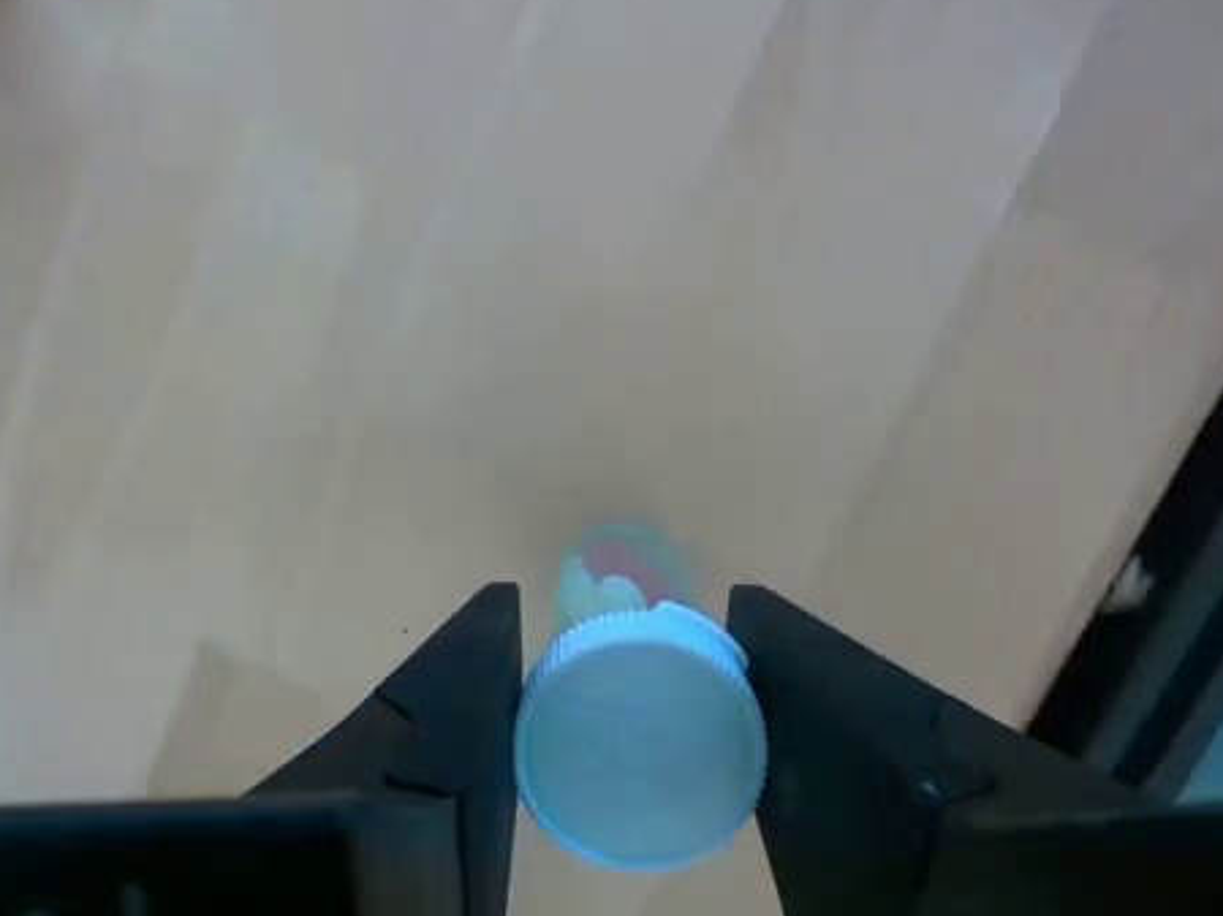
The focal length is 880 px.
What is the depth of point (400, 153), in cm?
14.8
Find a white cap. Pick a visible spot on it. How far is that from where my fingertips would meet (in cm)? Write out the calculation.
Where the fingertips would meet: at (627, 632), depth ≈ 11.0 cm
White cap: at (637, 727), depth ≈ 8.9 cm
Ahead = object depth - fingertip depth = 8.9 - 11.0 = -2.1 cm
Right of the fingertips ≈ -0.1 cm
Down from the fingertips ≈ 0.6 cm
Distance = √(ahead² + right² + down²) = √((-2.1)² + (-0.1)² + 0.6²) = 2.2 cm
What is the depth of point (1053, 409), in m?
0.152
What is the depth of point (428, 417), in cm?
15.5
